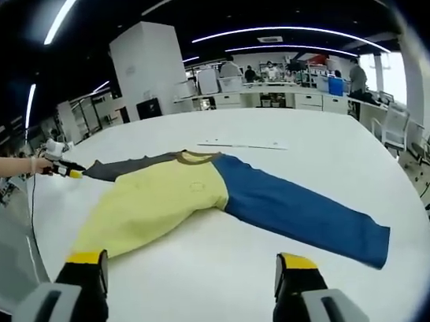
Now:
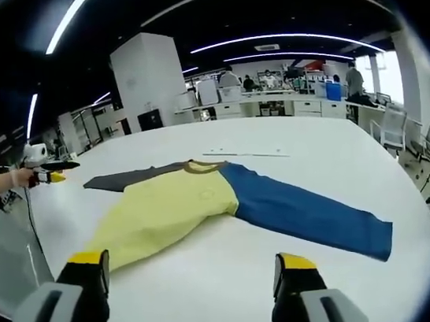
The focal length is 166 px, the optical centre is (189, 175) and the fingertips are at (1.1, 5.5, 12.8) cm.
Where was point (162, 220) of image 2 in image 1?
[150, 212]
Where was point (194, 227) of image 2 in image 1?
[181, 221]
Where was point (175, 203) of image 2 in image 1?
[165, 195]
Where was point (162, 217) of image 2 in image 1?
[150, 209]
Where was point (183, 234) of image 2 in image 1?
[170, 227]
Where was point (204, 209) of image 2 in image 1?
[193, 202]
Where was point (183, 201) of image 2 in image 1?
[173, 193]
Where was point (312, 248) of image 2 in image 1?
[304, 249]
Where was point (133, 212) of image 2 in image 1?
[123, 203]
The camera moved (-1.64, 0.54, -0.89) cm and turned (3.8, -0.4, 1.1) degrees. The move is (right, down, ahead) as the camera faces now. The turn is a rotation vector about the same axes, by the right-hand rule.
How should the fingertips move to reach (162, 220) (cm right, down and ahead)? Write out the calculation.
Same point in image 1: (150, 212)
Lens distortion: small
Without the rotation = (150, 212) rotated by (-3.8, 0.4, -1.1) degrees = (151, 224)
Shift in x = 151 − 162 = -11 px
Pixels from centre = 151 − 189 = -38 px
Depth = (focal length × move right − pixels from centre × move ahead) ÷ shift = (166 × (-1.64) − (-38) × (-0.89)) ÷ (-11) = (-272.24 − 33.82) ÷ (-11) = -306.06 ÷ (-11) = 27.8 cm
Right of the camera ≈ -4.7 cm
Down from the camera ≈ 7.7 cm
From the fingertips = (right, down, depth) − fingertips = (-4.7, 7.7, 27.8) − (1.1, 5.5, 12.8) = (-5.8, 2.2, 15.0) cm
Is that point where the fingertips would close? no
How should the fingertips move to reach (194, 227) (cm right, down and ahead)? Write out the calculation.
Same point in image 1: (181, 221)
Lens distortion: small
Without the rotation = (181, 221) rotated by (-3.8, 0.4, -1.1) degrees = (183, 233)
Shift in x = 183 − 194 = -11 px
Pixels from centre = 183 − 189 = -6 px
Depth = (focal length × move right − pixels from centre × move ahead) ÷ shift = (166 × (-1.64) − (-6) × (-0.89)) ÷ (-11) = (-272.24 − 5.34) ÷ (-11) = -277.58 ÷ (-11) = 25.2 cm
Right of the camera ≈ 0.7 cm
Down from the camera ≈ 8.3 cm
From the fingertips = (right, down, depth) − fingertips = (0.7, 8.3, 25.2) − (1.1, 5.5, 12.8) = (-0.4, 2.8, 12.4) cm
Is that point where the fingertips would close? no
